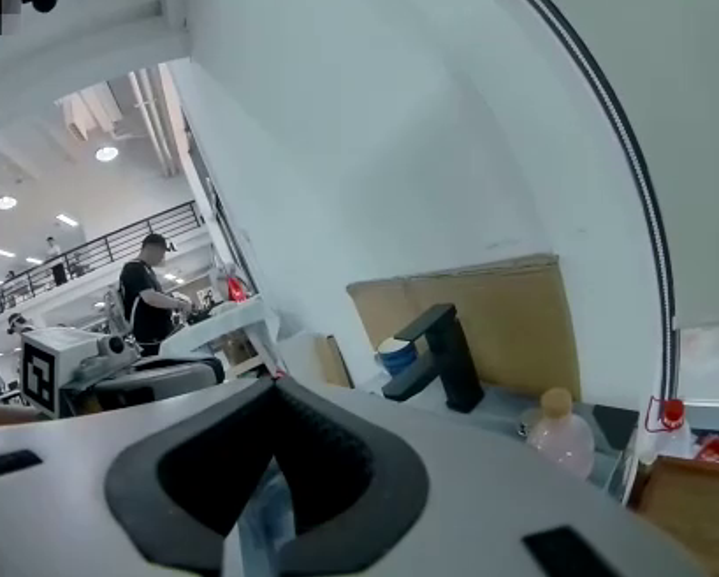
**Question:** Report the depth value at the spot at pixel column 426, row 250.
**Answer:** 53.8 centimetres.

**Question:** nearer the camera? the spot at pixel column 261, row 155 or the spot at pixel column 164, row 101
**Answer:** The spot at pixel column 261, row 155.

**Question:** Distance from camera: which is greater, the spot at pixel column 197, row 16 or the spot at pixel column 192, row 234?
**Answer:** The spot at pixel column 192, row 234.

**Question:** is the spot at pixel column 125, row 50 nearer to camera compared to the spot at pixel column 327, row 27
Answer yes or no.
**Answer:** No.

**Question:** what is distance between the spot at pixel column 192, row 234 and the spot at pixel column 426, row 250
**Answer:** 633.9 centimetres.

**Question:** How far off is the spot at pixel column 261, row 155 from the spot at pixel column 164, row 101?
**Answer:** 489.4 centimetres.

